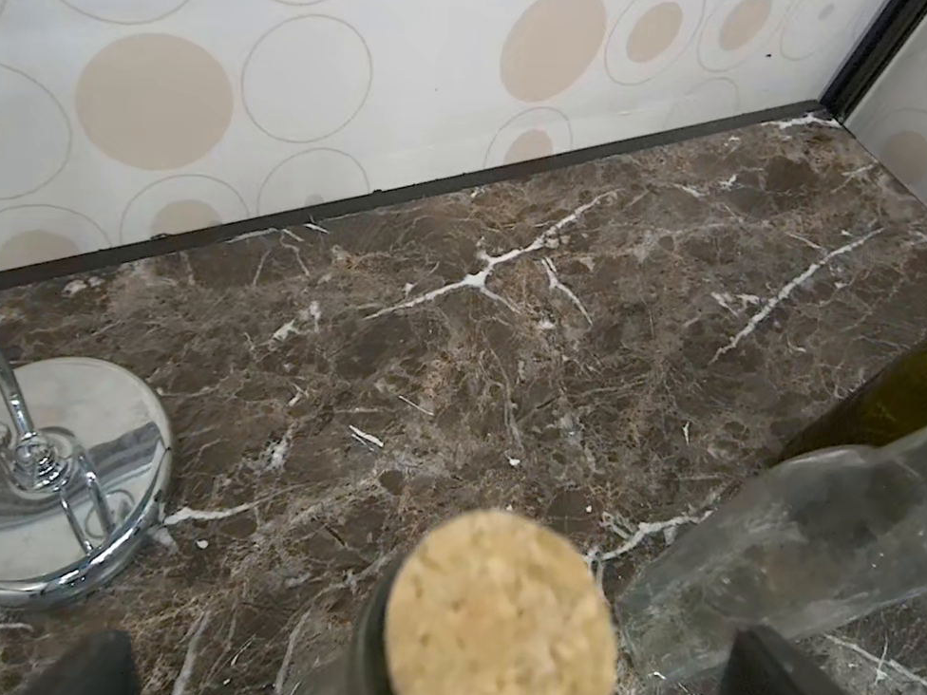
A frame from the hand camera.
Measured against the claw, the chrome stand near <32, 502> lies left.
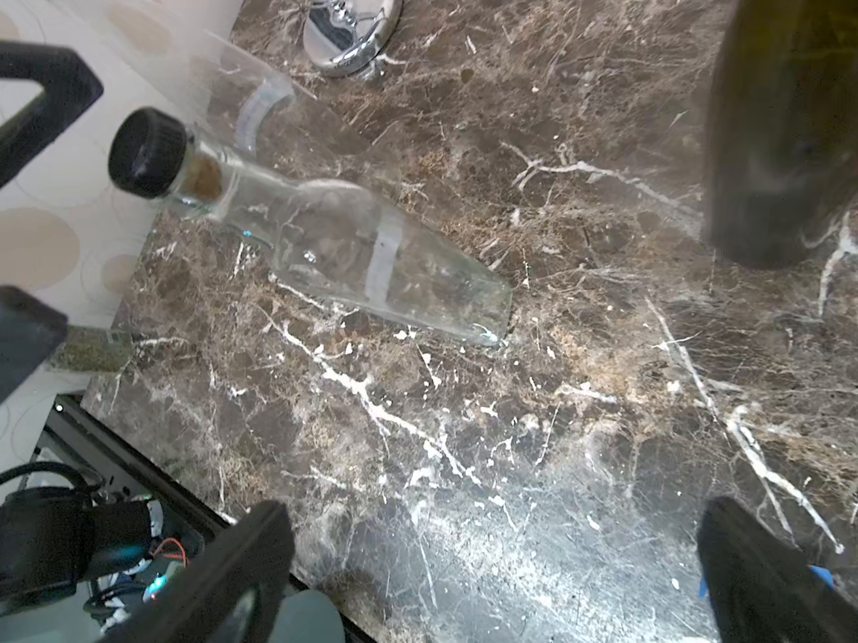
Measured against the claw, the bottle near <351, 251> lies left.
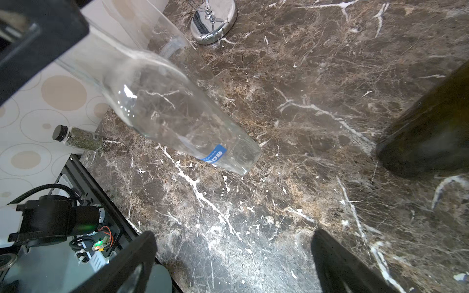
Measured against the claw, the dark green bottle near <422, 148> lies right.
